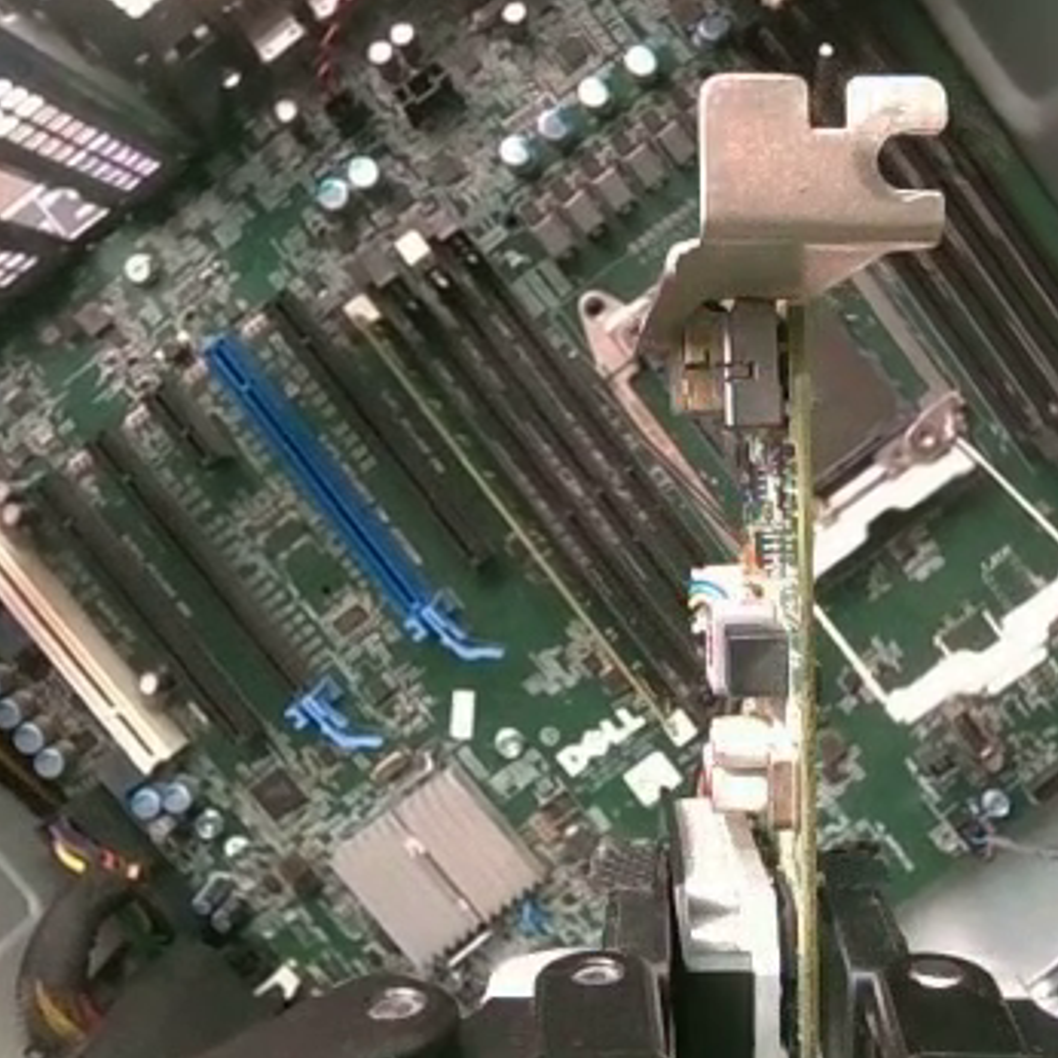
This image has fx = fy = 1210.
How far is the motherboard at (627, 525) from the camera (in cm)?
33.9
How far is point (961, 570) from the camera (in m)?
0.342
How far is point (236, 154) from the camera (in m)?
0.324
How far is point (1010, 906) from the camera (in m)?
0.367
